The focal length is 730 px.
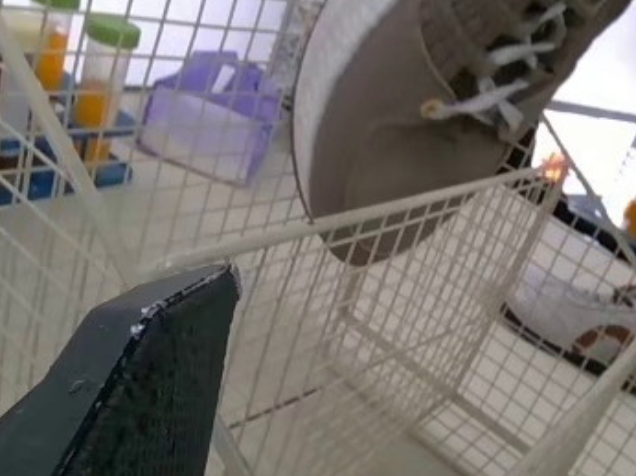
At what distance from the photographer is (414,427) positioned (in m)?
0.412

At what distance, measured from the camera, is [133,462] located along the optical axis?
2.77 inches

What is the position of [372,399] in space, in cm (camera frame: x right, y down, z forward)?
(3.0, 8.7, 39.1)

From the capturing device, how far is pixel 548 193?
1.101ft

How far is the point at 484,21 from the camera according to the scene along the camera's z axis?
21.5cm

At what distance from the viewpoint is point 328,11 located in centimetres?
23.8

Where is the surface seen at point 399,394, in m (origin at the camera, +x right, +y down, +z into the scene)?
(0.047, 0.087, 0.405)

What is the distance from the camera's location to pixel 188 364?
0.085 meters

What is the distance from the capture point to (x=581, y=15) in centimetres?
22.4

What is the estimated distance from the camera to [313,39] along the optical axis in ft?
0.798

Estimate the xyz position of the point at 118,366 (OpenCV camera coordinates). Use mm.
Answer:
(-18, 12, 70)

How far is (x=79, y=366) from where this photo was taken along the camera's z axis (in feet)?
0.236
